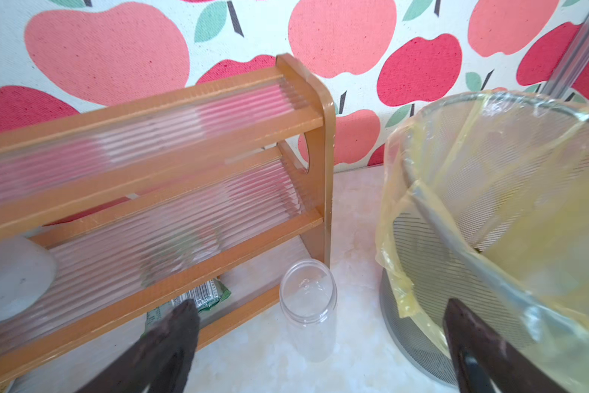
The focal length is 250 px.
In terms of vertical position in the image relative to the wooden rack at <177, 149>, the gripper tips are further down.
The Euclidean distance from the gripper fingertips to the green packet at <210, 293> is 322mm.
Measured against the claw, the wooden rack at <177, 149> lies left.
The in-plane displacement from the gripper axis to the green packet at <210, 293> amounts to 156mm left and 218mm down.
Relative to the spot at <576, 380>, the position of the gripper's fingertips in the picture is higher.
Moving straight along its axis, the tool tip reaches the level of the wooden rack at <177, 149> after 102mm.
